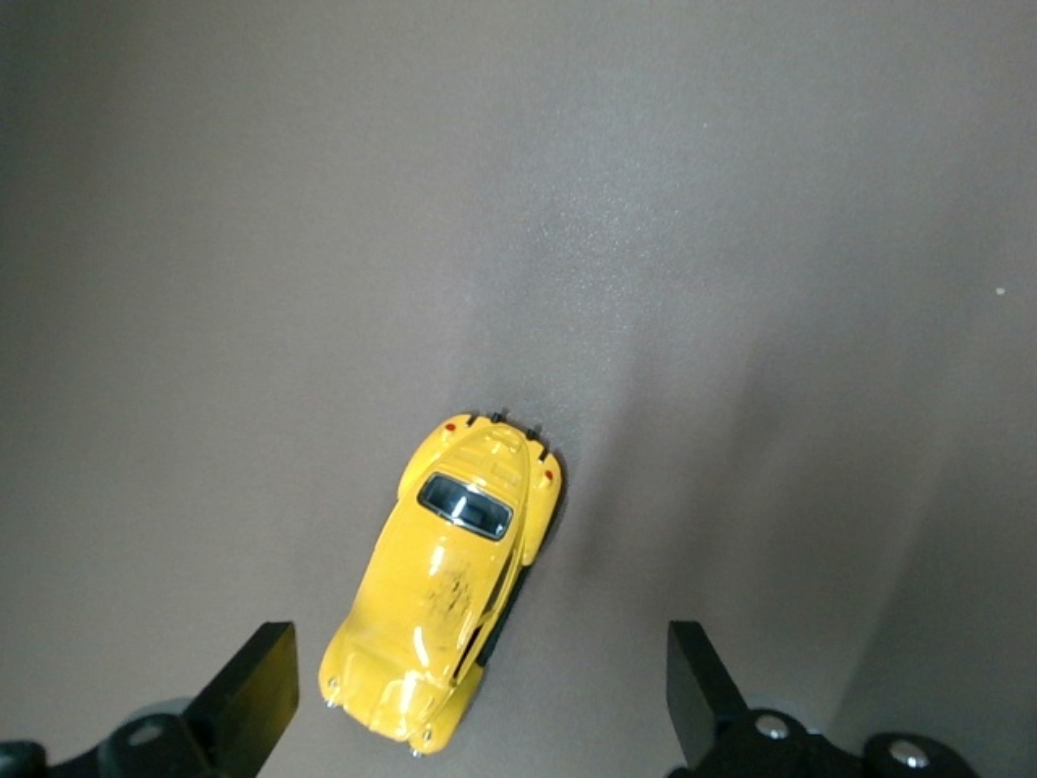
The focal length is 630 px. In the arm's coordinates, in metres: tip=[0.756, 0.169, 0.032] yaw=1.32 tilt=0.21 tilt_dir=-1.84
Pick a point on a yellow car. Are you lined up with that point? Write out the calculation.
Yellow car: at (477, 498)
Where the gripper would land: (498, 609)
Gap right in the picture ≈ -0.005 m
Gap up in the picture ≈ 0.032 m
Picture right, in the arm's axes = (cos(yaw), sin(yaw)) = (cos(1.32), sin(1.32)) = (0.248, 0.969)
Picture up, in the arm's axes = (-sin(yaw), cos(yaw)) = (-0.969, 0.248)
Move = gap right × picture right + gap up × picture up = -0.005 × (0.248, 0.969) + 0.032 × (-0.969, 0.248) = (-0.032, 0.003) m
New position = tip + move = (0.756, 0.169) + (-0.032, 0.003) = (0.724, 0.172) m
Distance to move = √((-0.032)² + 0.003²) = 0.032 m
Lined up (within 0.02 m)? 0.032 ≥ 0.02, so no
